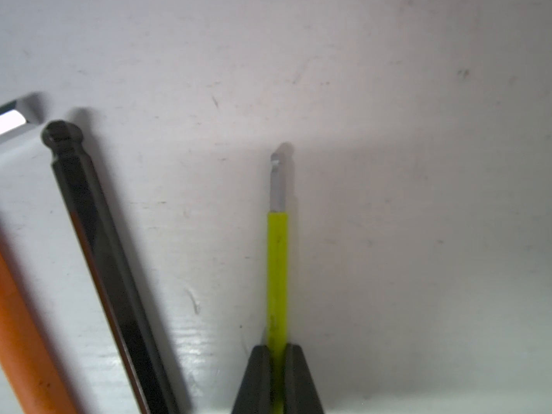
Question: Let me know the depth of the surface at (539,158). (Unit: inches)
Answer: 3.4

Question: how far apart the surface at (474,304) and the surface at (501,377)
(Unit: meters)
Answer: 0.028

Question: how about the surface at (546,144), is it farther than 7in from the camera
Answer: no

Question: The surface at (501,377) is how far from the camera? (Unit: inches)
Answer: 3.6

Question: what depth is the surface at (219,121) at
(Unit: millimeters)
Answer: 83

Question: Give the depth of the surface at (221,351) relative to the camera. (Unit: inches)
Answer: 3.5

